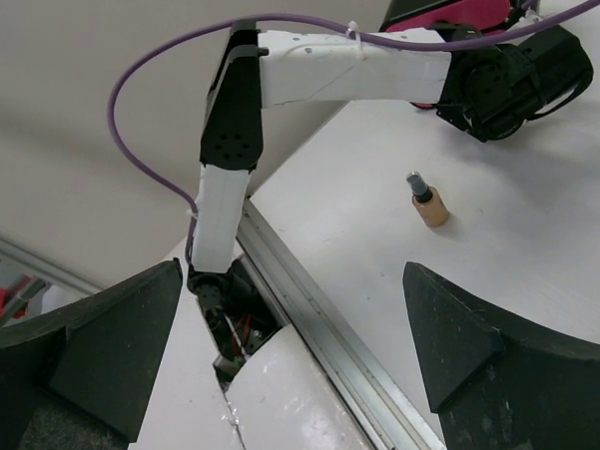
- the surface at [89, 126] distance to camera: 70 cm.
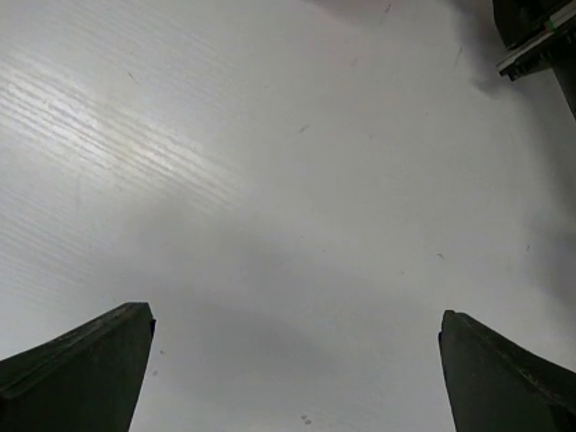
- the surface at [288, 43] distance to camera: 38 cm.
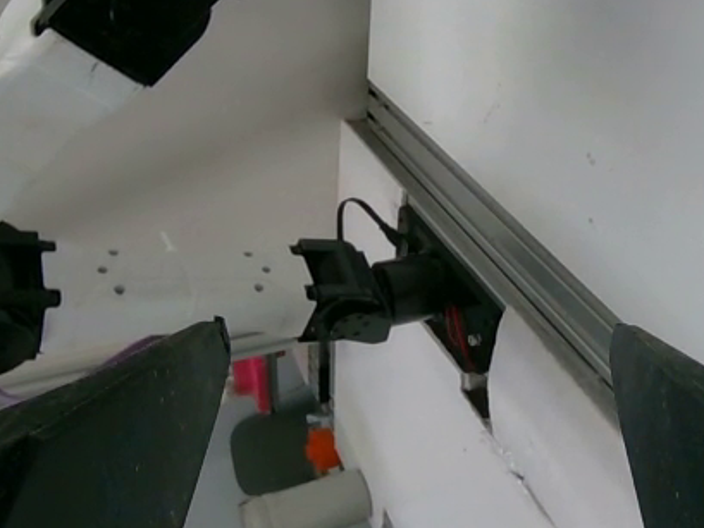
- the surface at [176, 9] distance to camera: 33 cm.
